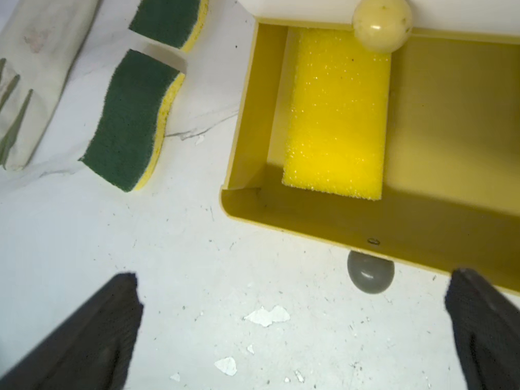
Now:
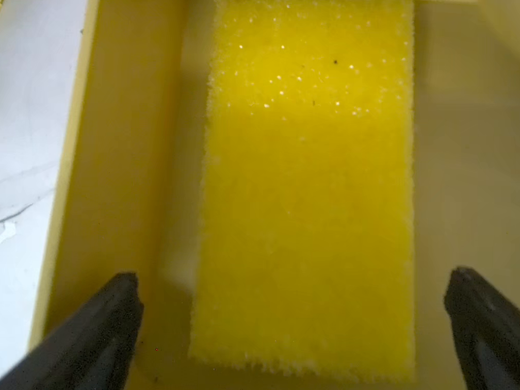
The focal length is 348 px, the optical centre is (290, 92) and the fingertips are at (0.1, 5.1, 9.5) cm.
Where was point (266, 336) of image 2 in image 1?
[315, 176]
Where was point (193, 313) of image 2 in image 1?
[285, 167]
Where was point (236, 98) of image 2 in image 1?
[308, 75]
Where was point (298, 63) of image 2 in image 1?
[335, 60]
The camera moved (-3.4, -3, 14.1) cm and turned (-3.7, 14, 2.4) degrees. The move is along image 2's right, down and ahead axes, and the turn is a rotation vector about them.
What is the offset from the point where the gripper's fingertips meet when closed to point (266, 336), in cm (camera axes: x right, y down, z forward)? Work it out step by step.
Match in image 1: (315, 176)
Lens distortion: small
With the camera's turn undone = (315, 176) rotated by (3.7, -14, -2.4) degrees = (233, 154)
Shift in y = 154 - 336 = -182 px
Pixels from centre = 154 - 92 = 62 px
Depth = (focal length * move down - pixels from centre * move ahead) / shift = (348 * (-3) - 62 * 14.1) / (-182) = (-1044 - 874.2) / (-182) = -1918.2 / (-182) = 10.5 cm
Right of the camera ≈ -0.7 cm
Down from the camera ≈ 6.9 cm
From the fingertips = (right, down, depth) - fingertips = (-0.7, 6.9, 10.5) - (0.1, 5.1, 9.5) = (-0.8, 1.8, 1.0) cm
Between the fingers? no
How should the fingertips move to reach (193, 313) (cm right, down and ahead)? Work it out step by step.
Match in image 1: (285, 167)
Lens distortion: small
With the camera's turn undone = (285, 167) rotated by (3.7, -14, -2.4) degrees = (201, 148)
Shift in y = 148 - 313 = -165 px
Pixels from centre = 148 - 92 = 56 px
Depth = (focal length * move down - pixels from centre * move ahead) / shift = (348 * (-3) - 56 * 14.1) / (-165) = (-1044 - 789.6) / (-165) = -1833.6 / (-165) = 11.1 cm
Right of the camera ≈ -3.1 cm
Down from the camera ≈ 6.6 cm
From the fingertips = (right, down, depth) - fingertips = (-3.1, 6.6, 11.1) - (0.1, 5.1, 9.5) = (-3.2, 1.5, 1.6) cm
Between the fingers? no
